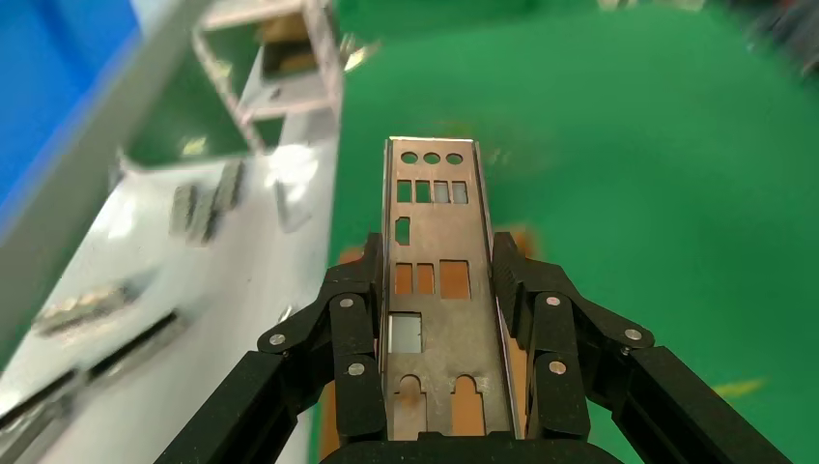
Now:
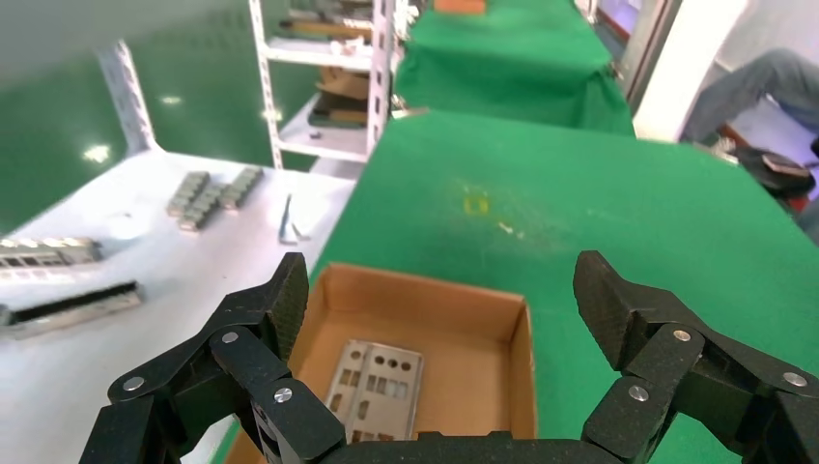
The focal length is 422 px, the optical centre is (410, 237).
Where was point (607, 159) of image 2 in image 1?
[571, 44]
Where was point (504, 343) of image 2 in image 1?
hidden
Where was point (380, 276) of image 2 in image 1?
hidden
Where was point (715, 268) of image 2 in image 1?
[695, 133]
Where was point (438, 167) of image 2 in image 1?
[409, 111]
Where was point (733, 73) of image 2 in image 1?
out of view
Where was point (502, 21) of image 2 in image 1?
out of view
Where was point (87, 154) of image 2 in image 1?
hidden
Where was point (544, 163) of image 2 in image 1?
[510, 72]
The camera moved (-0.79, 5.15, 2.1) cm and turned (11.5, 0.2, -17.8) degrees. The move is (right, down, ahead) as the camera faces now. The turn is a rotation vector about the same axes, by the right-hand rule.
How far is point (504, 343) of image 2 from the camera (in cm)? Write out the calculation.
In image 1: hidden, so can't triangulate
Estimated depth ≈ 38.1 cm
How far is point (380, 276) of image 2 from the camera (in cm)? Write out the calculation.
In image 1: hidden, so can't triangulate
Estimated depth ≈ 37.0 cm
